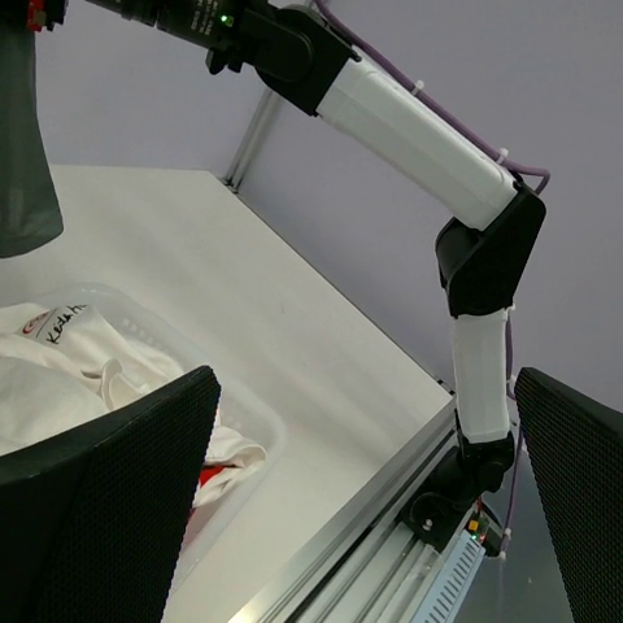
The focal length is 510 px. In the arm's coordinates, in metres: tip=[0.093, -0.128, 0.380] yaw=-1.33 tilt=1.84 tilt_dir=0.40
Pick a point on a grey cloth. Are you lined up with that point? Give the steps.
Grey cloth: pixel (9, 217)
Where the gripper would land if lowered vertically: below the image
Error right in the image ~ -0.222 m
Error up in the image ~ 0.258 m
Image right, in the arm's axes = (cos(yaw), sin(yaw)) = (cos(-1.33), sin(-1.33)) = (0.238, -0.971)
Image up, in the arm's axes = (-sin(yaw), cos(yaw)) = (0.971, 0.238)
Move = error right * image right + error up * image up = -0.222 * (0.238, -0.971) + 0.258 * (0.971, 0.238) = (0.198, 0.277) m
New position = tip + move = (0.093, -0.128) + (0.198, 0.277) = (0.291, 0.149) m
Length of the move = sqrt(0.198**2 + 0.277**2) = 0.340 m
Lined up (within 0.02 m)? 0.340 >= 0.02, so no
